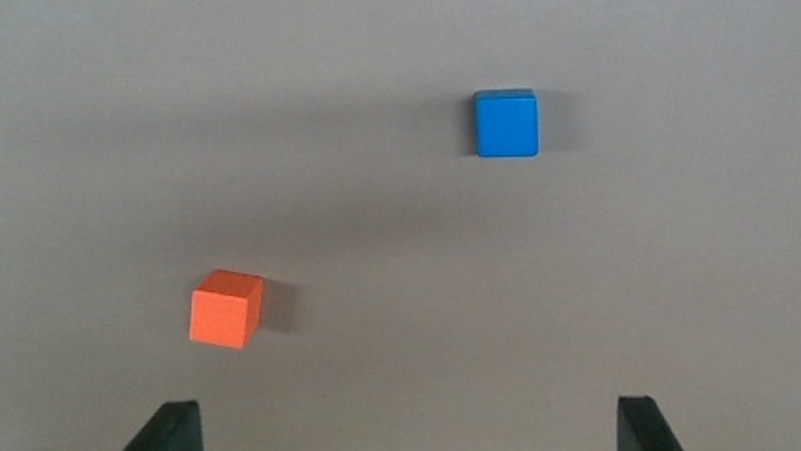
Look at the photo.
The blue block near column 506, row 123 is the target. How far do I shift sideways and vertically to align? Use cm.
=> Right 5.5 centimetres and up 3.6 centimetres.
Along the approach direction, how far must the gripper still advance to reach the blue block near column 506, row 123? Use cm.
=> ~41.8 centimetres.
